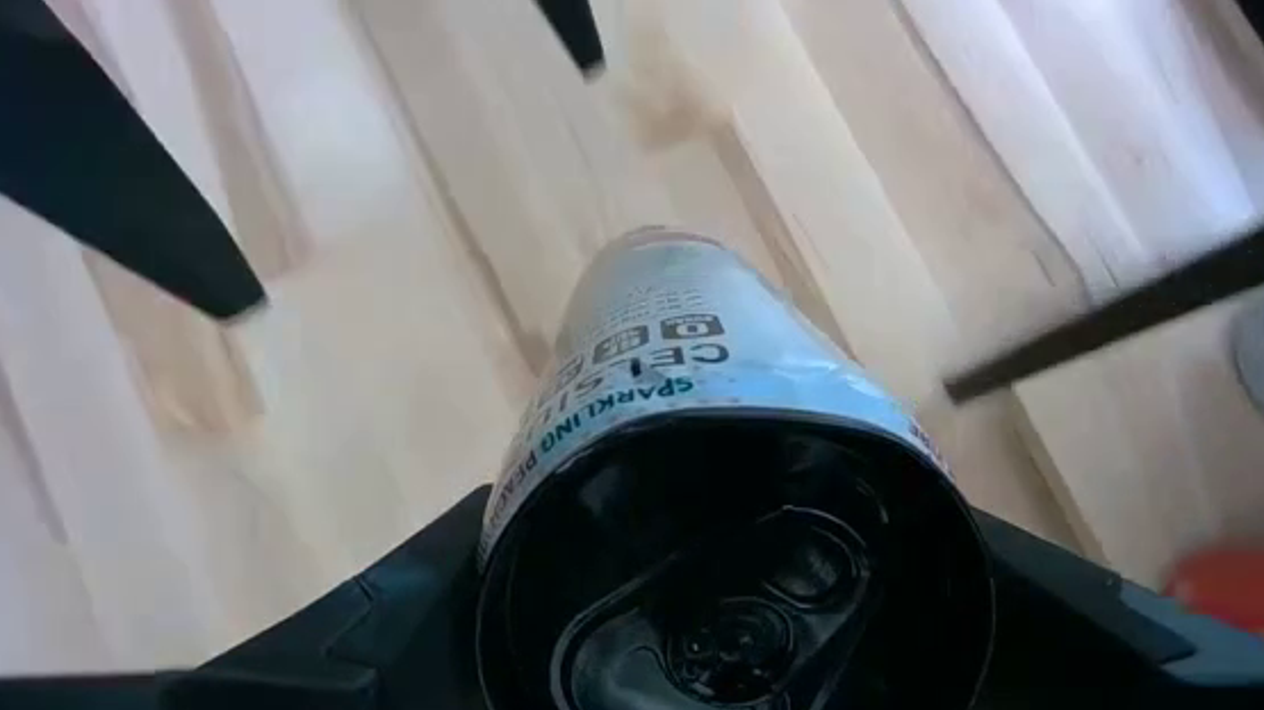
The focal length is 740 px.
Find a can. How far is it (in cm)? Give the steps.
Location: (739, 597)
Opposite edges: (486, 521), (971, 521)
Size in pixels = 971 - 486 = 485 px
True size ≈ 4.9 cm
Depth = focal length · true size / size in pixels = 740 · 4.9 / 485 = 7.5 cm
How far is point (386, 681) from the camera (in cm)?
6.0
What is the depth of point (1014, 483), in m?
0.290
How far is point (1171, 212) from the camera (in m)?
0.307
